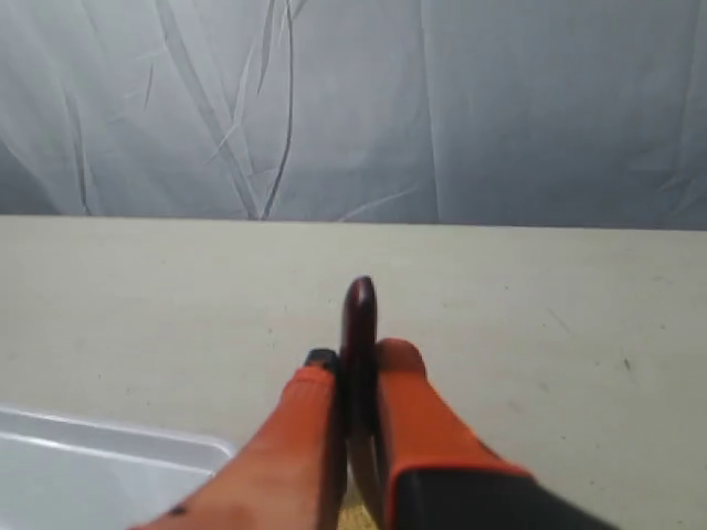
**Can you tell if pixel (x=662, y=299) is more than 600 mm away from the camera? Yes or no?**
no

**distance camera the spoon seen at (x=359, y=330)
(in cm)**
10.7 cm

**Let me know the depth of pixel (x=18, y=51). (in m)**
0.689 m

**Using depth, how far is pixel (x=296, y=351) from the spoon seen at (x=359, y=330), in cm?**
30.4 cm

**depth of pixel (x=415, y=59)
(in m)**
0.566 m

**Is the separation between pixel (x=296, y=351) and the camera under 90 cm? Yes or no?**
yes

